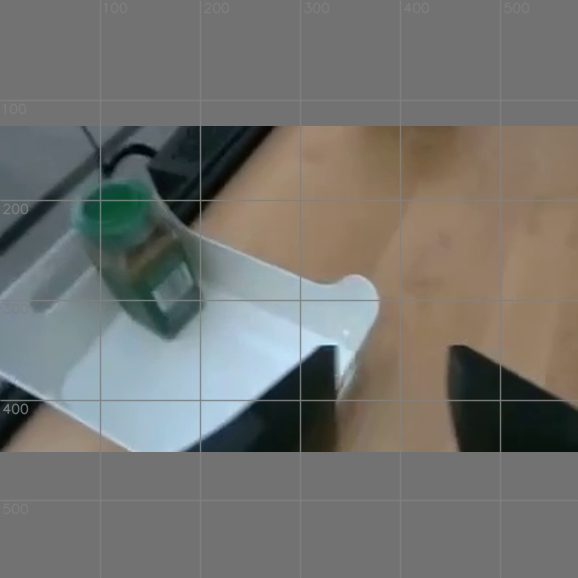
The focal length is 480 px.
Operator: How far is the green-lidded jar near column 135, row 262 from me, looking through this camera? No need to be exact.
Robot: 290 mm
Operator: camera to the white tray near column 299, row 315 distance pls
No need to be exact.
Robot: 343 mm
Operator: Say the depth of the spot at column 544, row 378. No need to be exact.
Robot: 306 mm
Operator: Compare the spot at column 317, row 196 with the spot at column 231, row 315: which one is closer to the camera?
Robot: the spot at column 231, row 315
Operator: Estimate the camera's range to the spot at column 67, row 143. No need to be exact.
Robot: 1910 mm
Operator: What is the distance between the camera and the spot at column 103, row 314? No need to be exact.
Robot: 352 mm
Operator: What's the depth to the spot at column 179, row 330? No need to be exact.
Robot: 352 mm
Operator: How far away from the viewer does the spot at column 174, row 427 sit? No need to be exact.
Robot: 314 mm
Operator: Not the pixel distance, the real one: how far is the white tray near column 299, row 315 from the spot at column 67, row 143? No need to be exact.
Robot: 1862 mm
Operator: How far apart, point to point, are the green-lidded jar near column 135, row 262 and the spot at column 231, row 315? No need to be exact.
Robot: 90 mm
